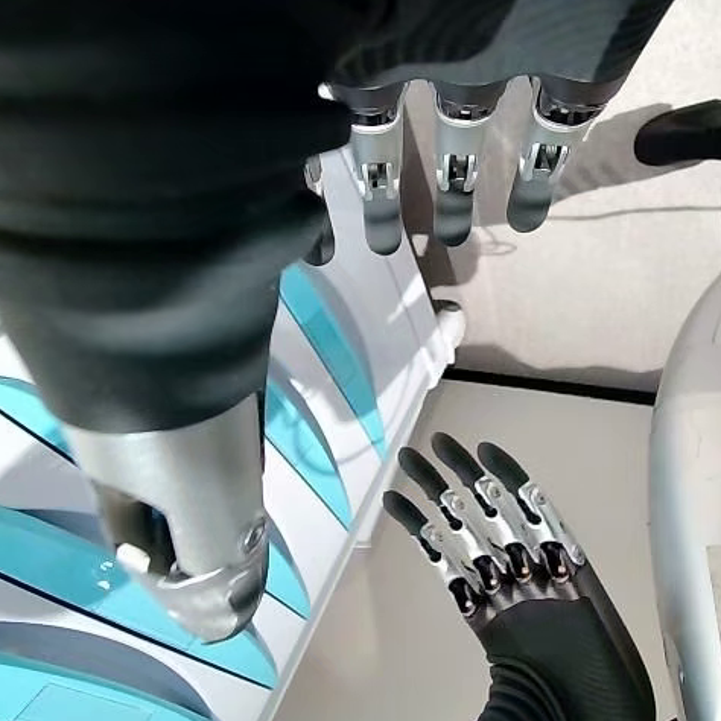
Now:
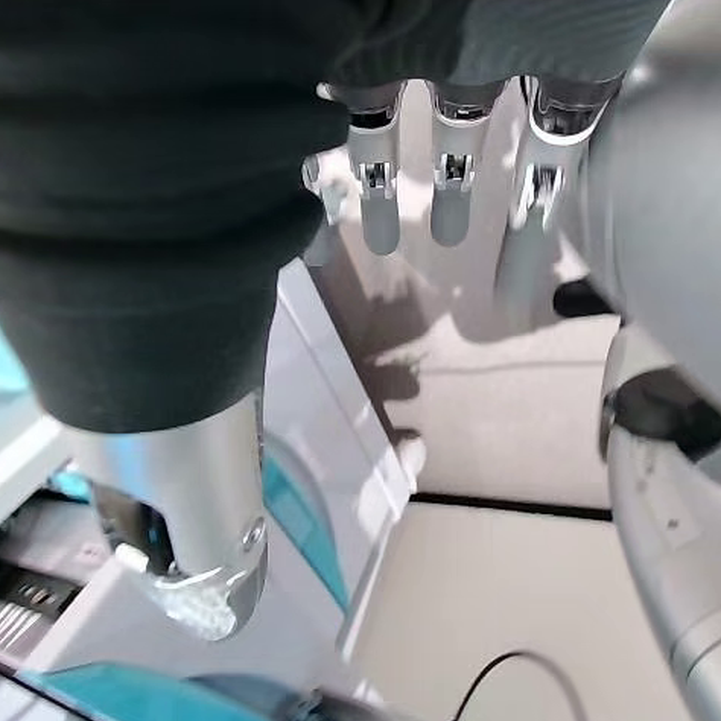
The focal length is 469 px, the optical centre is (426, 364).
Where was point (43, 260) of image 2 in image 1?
on the gripper
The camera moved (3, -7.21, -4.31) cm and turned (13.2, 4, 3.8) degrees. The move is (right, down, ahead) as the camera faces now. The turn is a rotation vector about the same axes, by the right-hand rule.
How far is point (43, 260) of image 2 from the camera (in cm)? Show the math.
In image 1: it moves with the camera, so can't triangulate
Estimated depth ≈ 4.6 cm
